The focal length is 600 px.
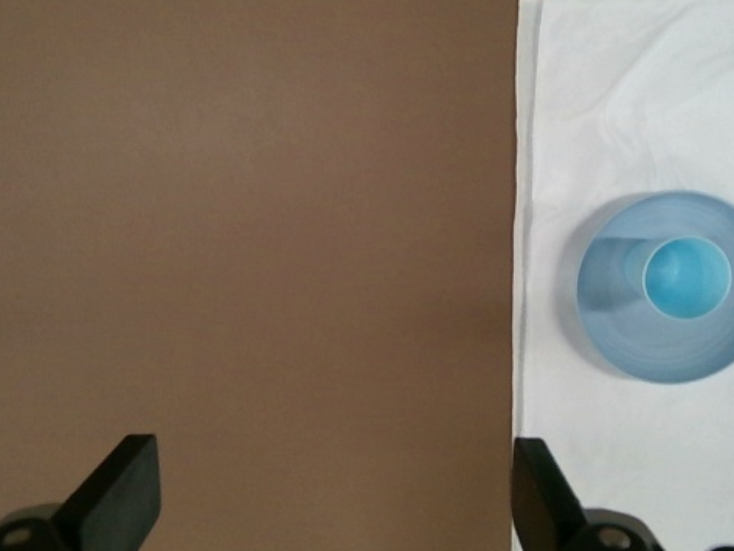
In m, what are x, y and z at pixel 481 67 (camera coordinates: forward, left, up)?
(0.594, -0.116, 0.210)

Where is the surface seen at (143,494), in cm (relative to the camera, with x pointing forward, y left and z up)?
(14.6, 5.3, -5.2)

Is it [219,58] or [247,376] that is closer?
[219,58]

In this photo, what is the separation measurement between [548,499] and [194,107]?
1.910ft

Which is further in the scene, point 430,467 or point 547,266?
point 430,467

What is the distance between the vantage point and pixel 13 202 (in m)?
0.643

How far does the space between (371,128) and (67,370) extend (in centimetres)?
42.5

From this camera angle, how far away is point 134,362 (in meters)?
0.662

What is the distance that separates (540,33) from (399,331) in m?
0.335

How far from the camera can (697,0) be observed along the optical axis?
57.1 cm

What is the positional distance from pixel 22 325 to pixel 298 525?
0.376 metres

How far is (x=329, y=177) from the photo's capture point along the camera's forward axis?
620 mm

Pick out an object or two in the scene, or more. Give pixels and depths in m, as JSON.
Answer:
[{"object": "blue plate", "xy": [616, 323], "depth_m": 0.621}, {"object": "blue cup", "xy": [689, 277], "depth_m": 0.585}]

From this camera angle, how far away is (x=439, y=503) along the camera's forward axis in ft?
2.187

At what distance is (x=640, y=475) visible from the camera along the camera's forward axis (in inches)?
25.59

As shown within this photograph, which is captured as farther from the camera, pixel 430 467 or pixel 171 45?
pixel 430 467

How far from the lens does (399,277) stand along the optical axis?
632 mm

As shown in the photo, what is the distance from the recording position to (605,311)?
0.620m
